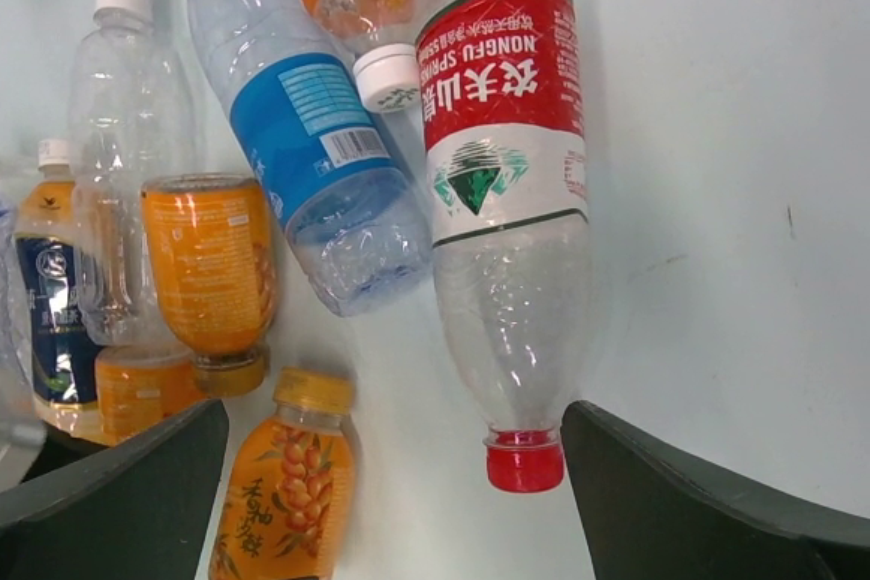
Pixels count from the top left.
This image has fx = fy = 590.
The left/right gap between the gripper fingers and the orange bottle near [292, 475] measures 0.05 meters left.
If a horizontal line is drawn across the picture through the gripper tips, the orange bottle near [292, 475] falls below it.
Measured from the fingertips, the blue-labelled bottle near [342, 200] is 0.13 meters away.
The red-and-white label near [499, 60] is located 0.13 meters from the end effector's fingertips.
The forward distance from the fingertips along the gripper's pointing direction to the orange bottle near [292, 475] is 0.05 meters.
